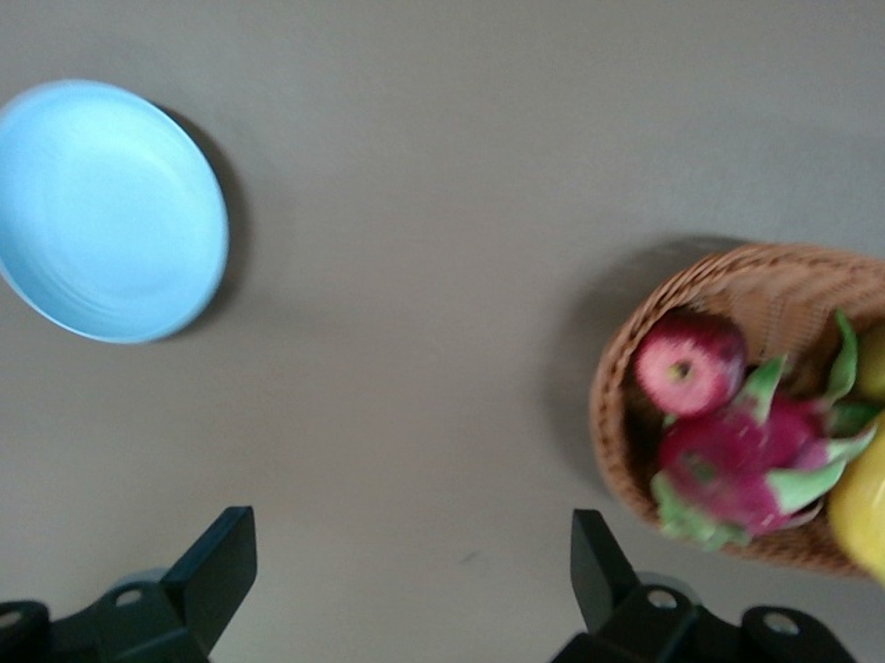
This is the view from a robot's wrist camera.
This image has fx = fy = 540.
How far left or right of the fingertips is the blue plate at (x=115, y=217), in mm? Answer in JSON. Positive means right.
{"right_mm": -262}

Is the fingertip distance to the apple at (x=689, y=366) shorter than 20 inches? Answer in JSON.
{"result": true}

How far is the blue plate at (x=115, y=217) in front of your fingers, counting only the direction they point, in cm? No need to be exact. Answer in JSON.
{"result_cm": 28}

